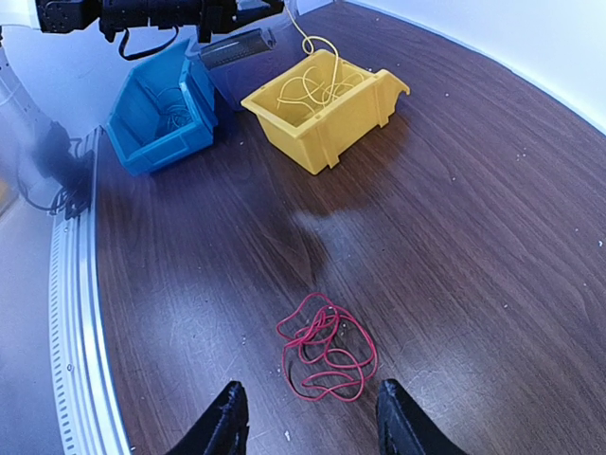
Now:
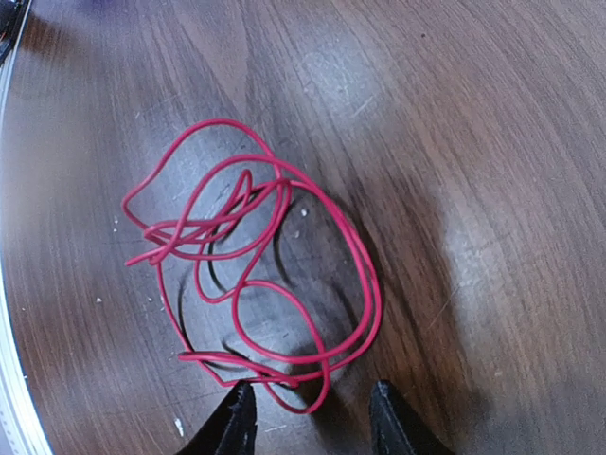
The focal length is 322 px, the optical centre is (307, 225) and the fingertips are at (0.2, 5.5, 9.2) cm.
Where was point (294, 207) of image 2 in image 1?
[340, 323]
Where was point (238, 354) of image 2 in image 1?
[319, 385]
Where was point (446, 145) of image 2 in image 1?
[394, 293]
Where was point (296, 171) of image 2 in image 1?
[342, 310]
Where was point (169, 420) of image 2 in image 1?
[280, 434]
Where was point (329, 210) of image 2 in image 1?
[355, 323]
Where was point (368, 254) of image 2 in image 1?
[370, 337]
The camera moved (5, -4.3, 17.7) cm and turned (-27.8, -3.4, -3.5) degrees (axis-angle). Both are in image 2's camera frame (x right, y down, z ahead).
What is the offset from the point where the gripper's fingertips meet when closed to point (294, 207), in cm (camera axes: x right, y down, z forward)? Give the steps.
Same point in image 1: (340, 323)
Lens distortion: small
Corrected for the turn = (340, 323) rotated by (27.8, 3.4, 3.5) degrees = (357, 166)
Disparity in x = 357 - 294 = 63 px
Pixels from centre = 357 - 307 = 50 px
Depth = (focal length × move right - pixels from centre × move ahead) / disparity = (322 × 5 - 50 × 17.7) / 63 = (1610 - 885) / 63 = 725 / 63 = 11.5 cm
Right of the camera = (x - centre x) × depth / focal length = (294 - 307) × 11.5 / 322 = -0.5 cm
Down from the camera = (y - centre y) × depth / focal length = (207 - 225) × 11.5 / 322 = -0.6 cm
Offset = (right, down, depth) - fingertips = (-0.5, -0.6, 11.5) - (0.2, 5.5, 9.2) = (-0.7, -6.1, 2.3) cm
Is that point where the fingertips would close? no
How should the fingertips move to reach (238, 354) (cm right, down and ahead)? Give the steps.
Same point in image 1: (319, 385)
Lens distortion: too large to triangulate
Depth ≈ 11.4 cm
Right of the camera ≈ -2.6 cm
Down from the camera ≈ 4.9 cm
Offset = (right, down, depth) - fingertips = (-2.6, 4.9, 11.4) - (0.2, 5.5, 9.2) = (-2.8, -0.6, 2.2) cm
Is that point where the fingertips would close? no
